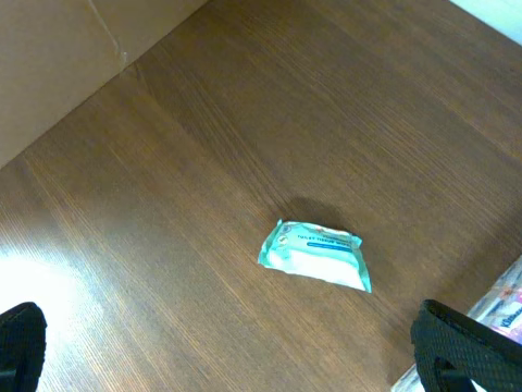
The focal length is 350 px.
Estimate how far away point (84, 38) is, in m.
0.459
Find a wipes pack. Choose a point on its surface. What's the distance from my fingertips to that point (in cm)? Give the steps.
Where the fingertips would meet: at (238, 322), depth ≈ 9.5 cm
Wipes pack: at (315, 254), depth ≈ 38.6 cm
Ahead = object depth − fingertip depth = 38.6 − 9.5 = 29.1 cm
Right of the fingertips ≈ 8.1 cm
Down from the fingertips ≈ 2.9 cm
Distance = √(ahead² + right² + down²) = √(29.1² + 8.1² + 2.9²) = 30.3 cm
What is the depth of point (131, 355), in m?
0.422
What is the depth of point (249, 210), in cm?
46.0
